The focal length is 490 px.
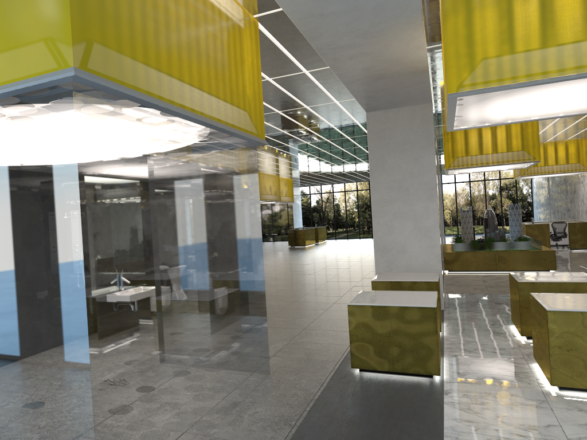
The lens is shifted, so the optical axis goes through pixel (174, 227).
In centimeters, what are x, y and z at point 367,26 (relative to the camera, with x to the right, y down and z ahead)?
(285, -296, 720)

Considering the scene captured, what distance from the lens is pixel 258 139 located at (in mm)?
7838

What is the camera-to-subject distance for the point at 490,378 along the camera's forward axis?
7.43 meters

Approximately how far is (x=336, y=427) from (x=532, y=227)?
27.3 metres

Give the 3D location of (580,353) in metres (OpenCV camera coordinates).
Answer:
(5.43, 1.68, 6.55)

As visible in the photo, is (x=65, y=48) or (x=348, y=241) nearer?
(x=65, y=48)

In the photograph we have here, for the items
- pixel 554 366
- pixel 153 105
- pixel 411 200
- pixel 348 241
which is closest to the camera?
pixel 153 105

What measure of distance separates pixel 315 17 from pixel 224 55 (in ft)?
4.45

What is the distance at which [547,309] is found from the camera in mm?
6711

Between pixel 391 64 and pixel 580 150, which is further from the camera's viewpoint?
pixel 580 150

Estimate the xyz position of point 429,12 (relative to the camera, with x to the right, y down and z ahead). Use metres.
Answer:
(4.28, -3.59, 8.18)

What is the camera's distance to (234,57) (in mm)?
7180

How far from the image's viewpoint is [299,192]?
174 ft

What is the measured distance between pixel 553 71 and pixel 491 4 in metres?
1.16

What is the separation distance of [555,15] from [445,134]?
14.6 meters

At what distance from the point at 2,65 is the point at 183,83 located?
2124 millimetres

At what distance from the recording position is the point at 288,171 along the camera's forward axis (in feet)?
113

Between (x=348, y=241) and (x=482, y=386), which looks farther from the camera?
(x=348, y=241)

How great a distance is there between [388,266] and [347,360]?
17.8 feet

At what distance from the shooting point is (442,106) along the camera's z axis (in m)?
15.7

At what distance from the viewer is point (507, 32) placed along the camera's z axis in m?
6.32

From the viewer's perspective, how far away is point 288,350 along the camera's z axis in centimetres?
961

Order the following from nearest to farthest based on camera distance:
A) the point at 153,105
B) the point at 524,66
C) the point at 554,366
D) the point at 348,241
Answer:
the point at 153,105 < the point at 524,66 < the point at 554,366 < the point at 348,241
